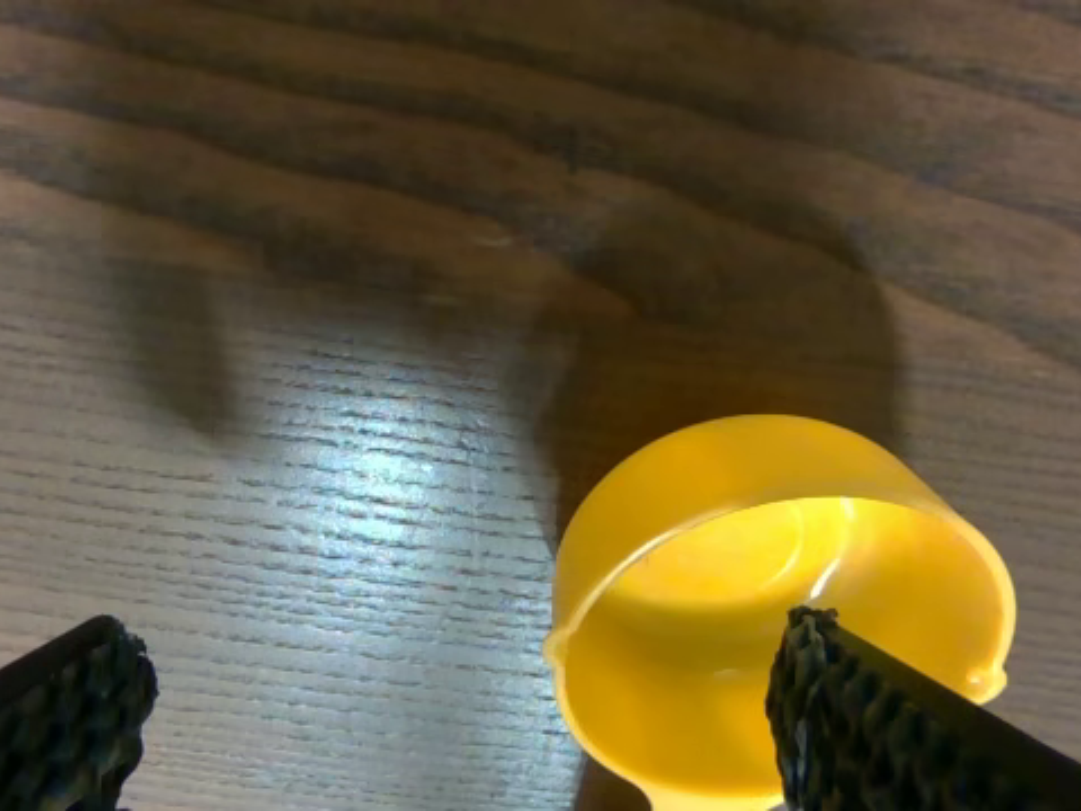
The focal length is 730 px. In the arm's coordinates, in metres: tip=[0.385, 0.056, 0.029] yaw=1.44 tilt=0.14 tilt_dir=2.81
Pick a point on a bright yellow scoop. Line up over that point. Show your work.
Bright yellow scoop: at (669, 640)
Spot straight below the gripper: (456, 529)
Gap right in the image ≈ 0.039 m
Gap up in the image ≈ -0.019 m
Image right, in the arm's axes = (cos(yaw), sin(yaw)) = (cos(1.44), sin(1.44)) = (0.130, 0.991)
Image up, in the arm's axes = (-sin(yaw), cos(yaw)) = (-0.991, 0.130)
Move = gap right * image right + gap up * image up = 0.039 * (0.130, 0.991) + (-0.019) * (-0.991, 0.130) = (0.024, 0.036) m
Goal = tip + move = (0.385, 0.056) + (0.024, 0.036) = (0.409, 0.092) m
Length of the move = sqrt(0.024^2 + 0.036^2) = 0.043 m
Lined up already (within 0.02 m)? 0.043 >= 0.02, so no
